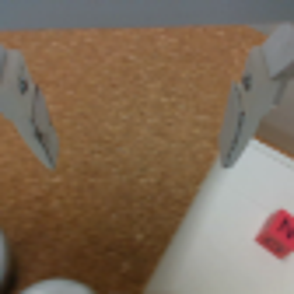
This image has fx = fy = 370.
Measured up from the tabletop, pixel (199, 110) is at 0.000 m.
